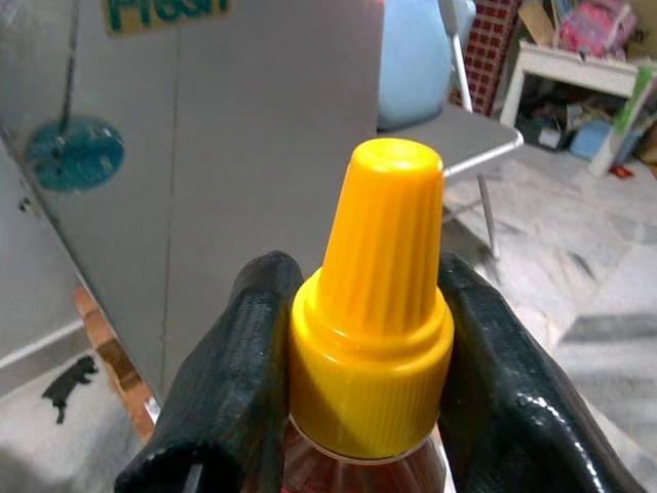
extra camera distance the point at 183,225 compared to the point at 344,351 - 42 cm
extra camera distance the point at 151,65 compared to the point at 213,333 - 31 cm
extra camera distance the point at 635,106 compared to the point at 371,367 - 136 cm
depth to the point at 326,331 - 6 cm
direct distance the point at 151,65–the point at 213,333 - 38 cm
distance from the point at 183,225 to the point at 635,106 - 160 cm
